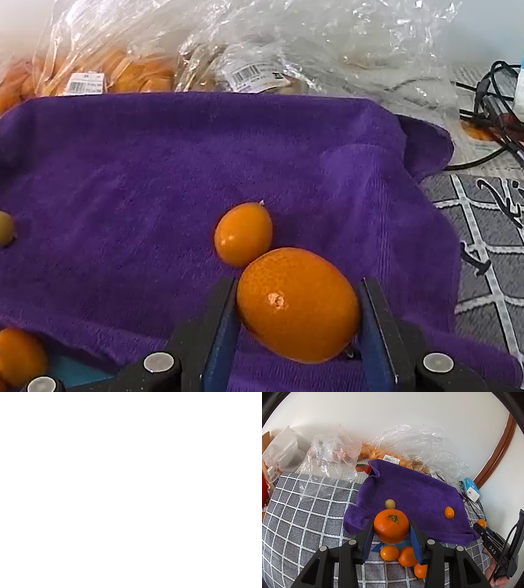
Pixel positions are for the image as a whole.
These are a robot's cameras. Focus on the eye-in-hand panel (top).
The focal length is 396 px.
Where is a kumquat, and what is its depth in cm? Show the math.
Position in the image: (243, 233)
Endpoints: (217, 253), (269, 215)
Apparent size = sqrt((269 - 217)^2 + (253 - 215)^2) = 64 px
Physical size: about 3.6 cm
Distance from the camera = focal length * physical size / apparent size = 396 * 3.6 / 64 = 22.3 cm
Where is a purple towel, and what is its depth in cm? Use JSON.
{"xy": [161, 173], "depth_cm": 28.1}
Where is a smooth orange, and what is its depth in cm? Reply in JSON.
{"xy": [299, 304], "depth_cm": 9.9}
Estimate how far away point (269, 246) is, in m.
0.217
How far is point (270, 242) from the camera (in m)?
0.217
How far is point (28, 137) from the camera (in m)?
0.299
